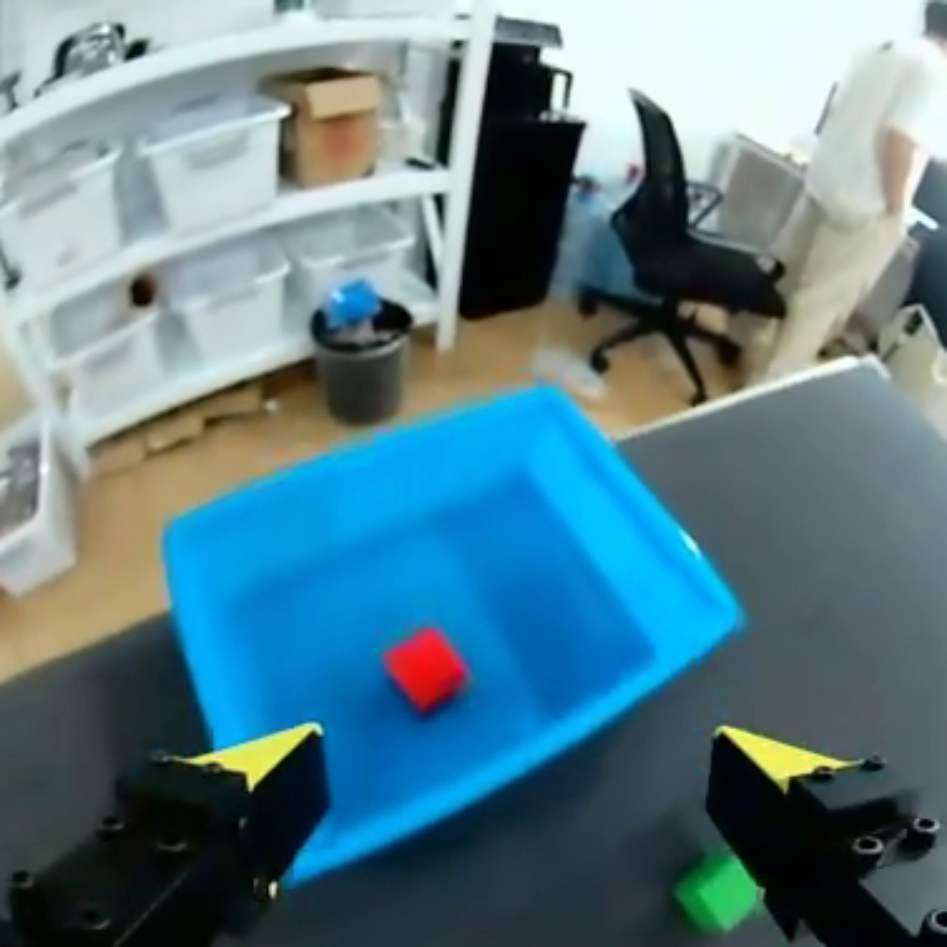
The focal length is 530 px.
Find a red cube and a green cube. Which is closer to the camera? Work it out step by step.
Red cube: at (428, 669), depth ≈ 23.7 cm
Green cube: at (717, 890), depth ≈ 19.9 cm
Compare the depths: 19.9 < 23.7
Closer to the camera: green cube
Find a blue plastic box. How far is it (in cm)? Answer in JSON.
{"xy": [287, 586], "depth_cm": 27.4}
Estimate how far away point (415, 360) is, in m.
1.46
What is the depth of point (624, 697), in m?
0.20
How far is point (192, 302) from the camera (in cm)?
95.8
